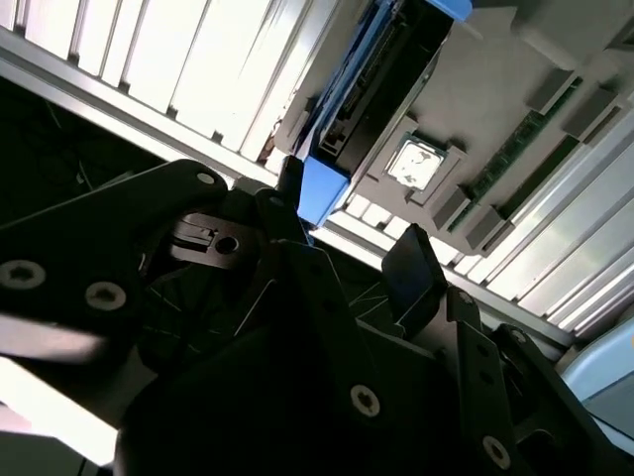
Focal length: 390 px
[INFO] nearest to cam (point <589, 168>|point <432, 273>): Point <432, 273>.
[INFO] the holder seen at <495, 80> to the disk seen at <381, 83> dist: 18 cm.
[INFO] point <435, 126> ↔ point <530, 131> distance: 7 cm.
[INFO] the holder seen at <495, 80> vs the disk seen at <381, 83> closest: The disk.
